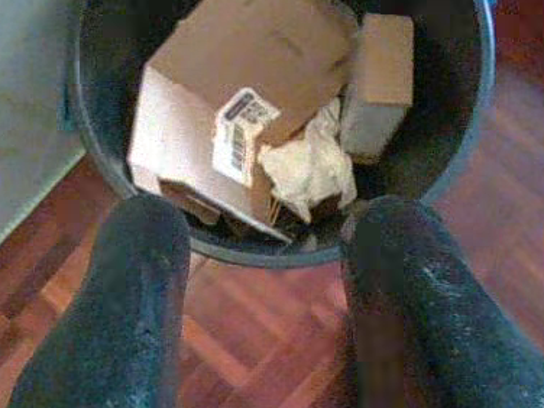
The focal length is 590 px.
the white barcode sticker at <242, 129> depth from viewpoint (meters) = 0.43
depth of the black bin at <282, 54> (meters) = 0.41
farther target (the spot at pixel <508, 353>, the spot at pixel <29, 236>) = spot at pixel <29, 236>
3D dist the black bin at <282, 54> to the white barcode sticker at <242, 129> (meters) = 0.06
